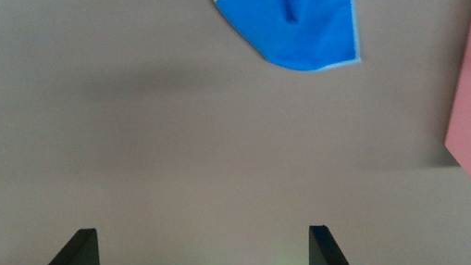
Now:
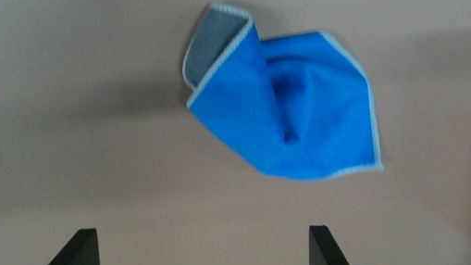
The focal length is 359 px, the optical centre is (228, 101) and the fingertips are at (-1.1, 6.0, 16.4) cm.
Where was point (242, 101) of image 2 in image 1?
out of view
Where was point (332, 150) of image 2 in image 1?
[322, 46]
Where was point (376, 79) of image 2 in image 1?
out of view
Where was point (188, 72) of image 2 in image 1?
out of view
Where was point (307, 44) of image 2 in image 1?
out of view
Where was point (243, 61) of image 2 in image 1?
out of view
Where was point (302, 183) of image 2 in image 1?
[298, 73]
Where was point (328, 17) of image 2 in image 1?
out of view
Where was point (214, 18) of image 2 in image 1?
out of view
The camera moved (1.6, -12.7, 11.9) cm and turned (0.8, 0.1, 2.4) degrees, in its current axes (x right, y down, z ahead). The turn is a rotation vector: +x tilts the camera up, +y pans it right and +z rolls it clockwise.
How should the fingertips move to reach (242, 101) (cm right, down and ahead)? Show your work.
Match in image 1: out of view, so can't triangulate
Depth ≈ 31.3 cm
Right of the camera = (x - centre x) · depth / focal length = (242 - 228) · 31.3 / 359 = 1.2 cm
Down from the camera = (y - centre y) · depth / focal length = (101 - 101) · 31.3 / 359 = 0.0 cm
Offset = (right, down, depth) - fingertips = (1.2, 0.0, 31.3) - (-1.1, 6.0, 16.4) = (2.3, -6.0, 14.9) cm
Would the fingertips close on that exact spot? no
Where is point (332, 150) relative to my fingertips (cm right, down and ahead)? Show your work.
Match in image 1: (322, 46)
Lens distortion: small
With the camera's turn undone = (322, 46) rotated by (-0.8, -0.1, -2.4) degrees = (319, 47)
Disparity in y = 47 - 150 = -103 px
Pixels from centre = 47 - 101 = -54 px
Depth = (focal length · move down - pixels from centre · move ahead) / disparity = (359 · (-12.7) - (-54) · 11.9) / (-103) = (-4559.3 - (-642.6)) / (-103) = -3916.7 / (-103) = 38.0 cm
Right of the camera = (x - centre x) · depth / focal length = (332 - 228) · 38.0 / 359 = 11.0 cm
Down from the camera = (y - centre y) · depth / focal length = (150 - 101) · 38.0 / 359 = 5.2 cm
Offset = (right, down, depth) - fingertips = (11.0, 5.2, 38.0) - (-1.1, 6.0, 16.4) = (12.1, -0.8, 21.6) cm
Would the fingertips close on that exact spot? no
